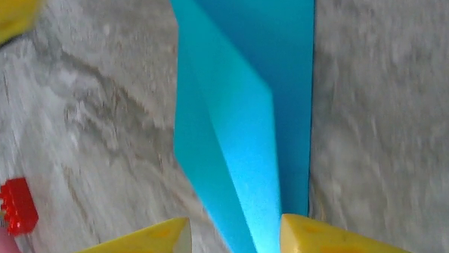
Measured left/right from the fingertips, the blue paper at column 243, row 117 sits 0.4 cm right.
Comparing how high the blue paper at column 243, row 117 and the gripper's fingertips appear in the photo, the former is higher.
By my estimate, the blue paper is 13.6 cm from the camera.
